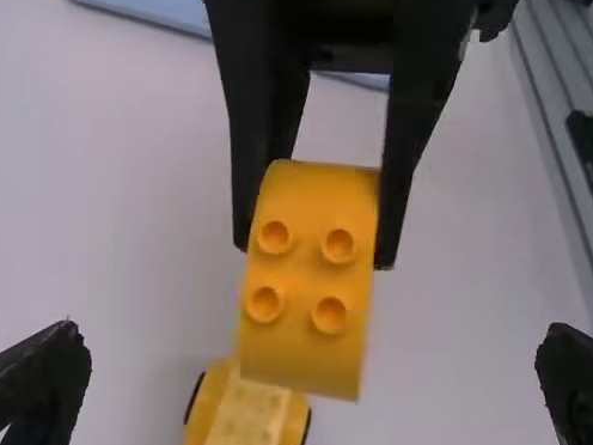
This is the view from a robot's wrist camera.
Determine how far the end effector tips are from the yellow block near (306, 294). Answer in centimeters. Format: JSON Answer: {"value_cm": 1.7}
